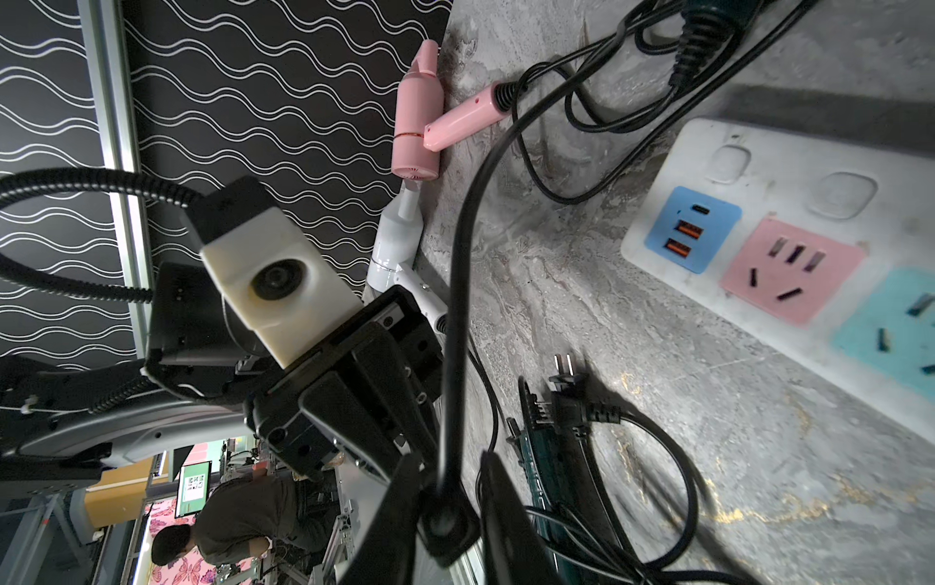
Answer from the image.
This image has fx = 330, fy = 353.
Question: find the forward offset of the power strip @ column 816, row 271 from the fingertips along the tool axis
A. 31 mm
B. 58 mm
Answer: B

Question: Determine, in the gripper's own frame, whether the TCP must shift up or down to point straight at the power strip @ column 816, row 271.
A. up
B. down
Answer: A

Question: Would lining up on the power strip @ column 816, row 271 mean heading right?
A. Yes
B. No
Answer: A

